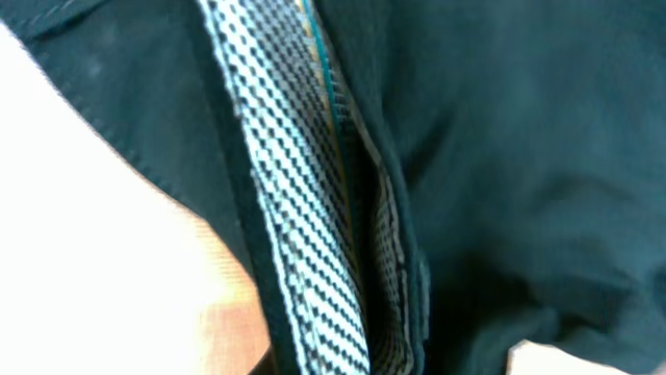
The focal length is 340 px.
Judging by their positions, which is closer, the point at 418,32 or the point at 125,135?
the point at 125,135

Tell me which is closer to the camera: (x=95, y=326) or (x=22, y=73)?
(x=22, y=73)

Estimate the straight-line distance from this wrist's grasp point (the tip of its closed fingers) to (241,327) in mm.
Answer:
110

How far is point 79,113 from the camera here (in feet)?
0.44

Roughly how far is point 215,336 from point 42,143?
0.395 ft

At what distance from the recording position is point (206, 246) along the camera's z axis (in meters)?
0.17

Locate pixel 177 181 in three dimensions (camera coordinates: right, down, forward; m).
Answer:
(-0.072, -0.003, 0.154)

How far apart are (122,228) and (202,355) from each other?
8.1 cm

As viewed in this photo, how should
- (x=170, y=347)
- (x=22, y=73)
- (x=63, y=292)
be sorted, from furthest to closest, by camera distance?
(x=170, y=347) → (x=63, y=292) → (x=22, y=73)

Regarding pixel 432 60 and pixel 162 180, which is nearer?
pixel 162 180

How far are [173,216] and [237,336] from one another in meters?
0.08

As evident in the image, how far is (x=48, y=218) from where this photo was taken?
140 millimetres

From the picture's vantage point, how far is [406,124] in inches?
7.27

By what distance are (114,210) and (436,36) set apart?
0.575 feet

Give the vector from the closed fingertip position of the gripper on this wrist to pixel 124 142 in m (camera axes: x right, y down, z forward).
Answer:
(-0.089, -0.053, 0.048)

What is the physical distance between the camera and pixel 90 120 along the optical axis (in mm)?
137

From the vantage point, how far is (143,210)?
152 millimetres

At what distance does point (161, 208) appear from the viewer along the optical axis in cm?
15.4

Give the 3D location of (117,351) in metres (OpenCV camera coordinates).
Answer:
(-0.106, 0.080, 0.164)

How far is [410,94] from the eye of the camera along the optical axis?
18.0 centimetres

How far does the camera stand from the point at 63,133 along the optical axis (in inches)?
5.28

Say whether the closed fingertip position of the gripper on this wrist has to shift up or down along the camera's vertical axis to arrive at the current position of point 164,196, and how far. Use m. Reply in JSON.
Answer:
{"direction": "up", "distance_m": 0.030}

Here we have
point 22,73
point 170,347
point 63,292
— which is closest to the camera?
point 22,73

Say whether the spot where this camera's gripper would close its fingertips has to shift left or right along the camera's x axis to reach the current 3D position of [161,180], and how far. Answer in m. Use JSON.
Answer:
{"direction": "left", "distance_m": 0.077}

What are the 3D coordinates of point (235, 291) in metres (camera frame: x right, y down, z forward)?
(-0.052, 0.054, 0.177)

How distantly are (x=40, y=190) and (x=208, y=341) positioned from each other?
10.6cm

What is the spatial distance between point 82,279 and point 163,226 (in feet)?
0.14
